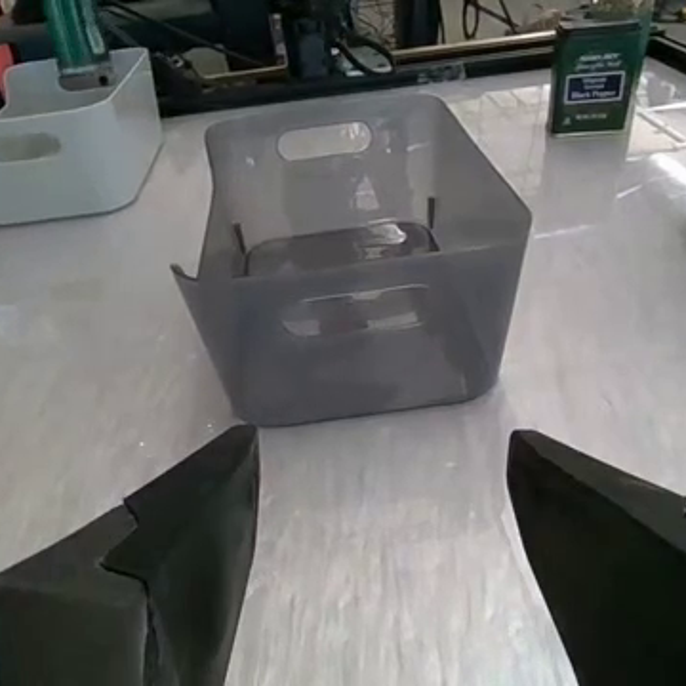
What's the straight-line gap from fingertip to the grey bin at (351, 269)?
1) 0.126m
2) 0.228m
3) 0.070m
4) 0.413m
1
